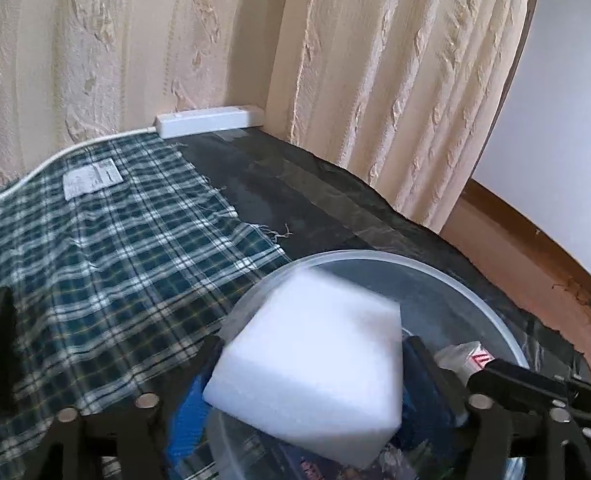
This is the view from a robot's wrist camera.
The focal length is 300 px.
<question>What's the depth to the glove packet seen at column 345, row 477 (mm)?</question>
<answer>104mm</answer>
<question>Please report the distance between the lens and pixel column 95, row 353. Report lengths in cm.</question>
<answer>15.9cm</answer>
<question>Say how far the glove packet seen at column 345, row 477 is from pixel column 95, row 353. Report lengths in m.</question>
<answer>0.172m</answer>
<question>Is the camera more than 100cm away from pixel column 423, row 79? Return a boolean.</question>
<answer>false</answer>
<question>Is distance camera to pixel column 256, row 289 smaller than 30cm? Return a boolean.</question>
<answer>true</answer>
